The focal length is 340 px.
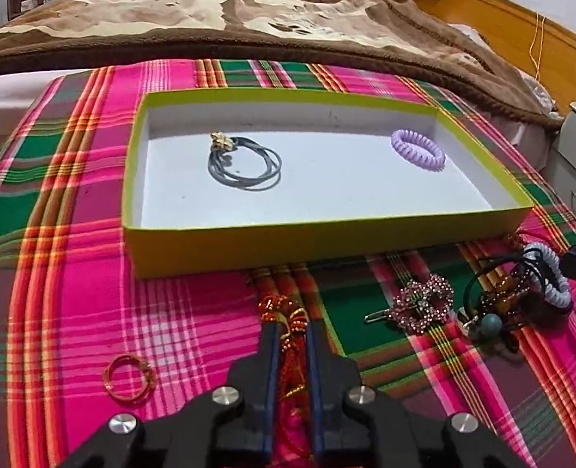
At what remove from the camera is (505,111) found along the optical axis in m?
0.671

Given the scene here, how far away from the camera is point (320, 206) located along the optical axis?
0.211 meters

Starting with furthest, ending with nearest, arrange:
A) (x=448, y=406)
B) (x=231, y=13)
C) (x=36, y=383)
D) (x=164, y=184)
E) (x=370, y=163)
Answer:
(x=231, y=13) > (x=370, y=163) > (x=164, y=184) > (x=448, y=406) > (x=36, y=383)

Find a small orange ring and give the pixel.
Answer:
(128, 373)

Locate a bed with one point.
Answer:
(198, 16)

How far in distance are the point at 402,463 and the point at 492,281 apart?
18.7cm

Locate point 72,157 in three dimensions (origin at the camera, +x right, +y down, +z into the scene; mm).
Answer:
(-160, -58, 208)

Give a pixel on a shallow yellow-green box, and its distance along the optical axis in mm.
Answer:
[323,242], 165 mm

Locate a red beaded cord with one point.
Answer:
(283, 310)

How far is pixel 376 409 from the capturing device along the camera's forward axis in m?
0.067

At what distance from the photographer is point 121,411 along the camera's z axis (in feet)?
0.357

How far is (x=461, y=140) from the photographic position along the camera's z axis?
284 mm

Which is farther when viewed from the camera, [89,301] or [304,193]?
[304,193]

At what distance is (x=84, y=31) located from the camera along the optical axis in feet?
1.845

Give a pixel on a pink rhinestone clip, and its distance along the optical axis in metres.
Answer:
(424, 305), 0.165 metres

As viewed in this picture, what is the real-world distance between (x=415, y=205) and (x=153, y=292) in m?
0.183

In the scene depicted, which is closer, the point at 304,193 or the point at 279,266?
the point at 279,266

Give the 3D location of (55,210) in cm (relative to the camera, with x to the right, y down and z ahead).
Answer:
(-14.3, -1.6, 17.1)

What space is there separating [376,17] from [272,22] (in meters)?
0.719

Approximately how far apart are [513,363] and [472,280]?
0.191 feet

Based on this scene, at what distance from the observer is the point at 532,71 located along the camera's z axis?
1.036 metres

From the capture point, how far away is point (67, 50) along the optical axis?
0.407 meters
